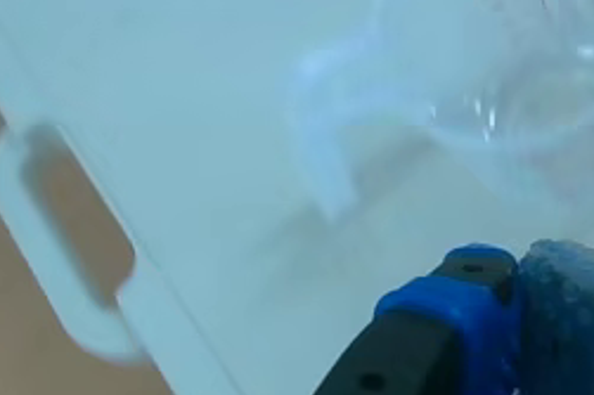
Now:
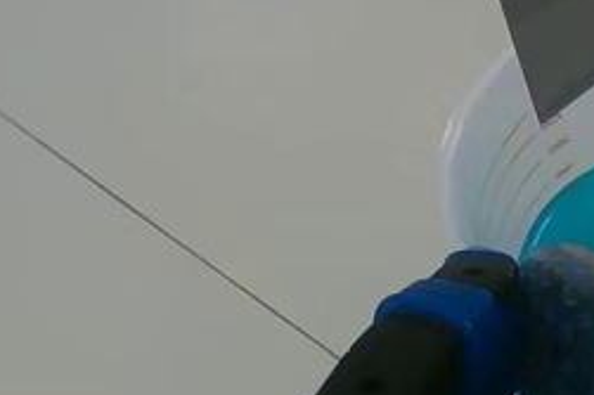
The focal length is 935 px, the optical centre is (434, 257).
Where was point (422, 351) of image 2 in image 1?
on the gripper
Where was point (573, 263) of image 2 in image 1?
on the gripper
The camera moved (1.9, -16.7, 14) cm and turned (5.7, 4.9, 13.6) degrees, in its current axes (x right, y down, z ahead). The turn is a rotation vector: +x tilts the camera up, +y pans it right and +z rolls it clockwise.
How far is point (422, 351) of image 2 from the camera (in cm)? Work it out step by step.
Match in image 1: it moves with the camera, so can't triangulate
Depth by eye ≈ 10.1 cm
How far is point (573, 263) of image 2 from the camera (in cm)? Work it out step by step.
Match in image 1: it moves with the camera, so can't triangulate
Depth by eye ≈ 12.3 cm
